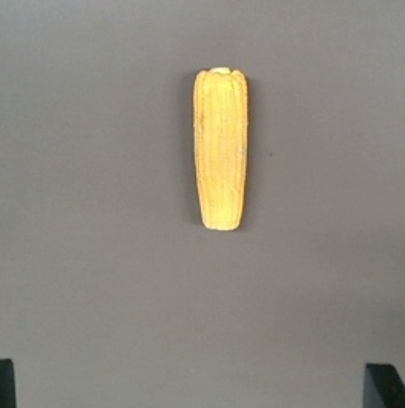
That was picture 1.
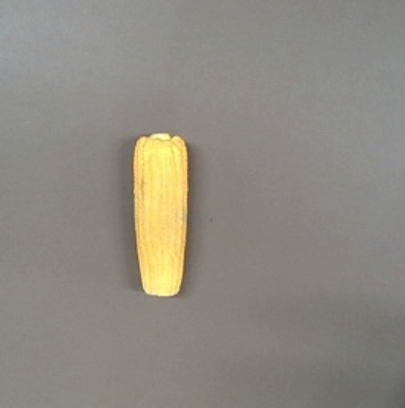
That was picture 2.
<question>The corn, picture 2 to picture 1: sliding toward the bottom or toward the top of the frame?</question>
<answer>Toward the top</answer>
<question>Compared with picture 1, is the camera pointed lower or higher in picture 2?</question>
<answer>Higher</answer>
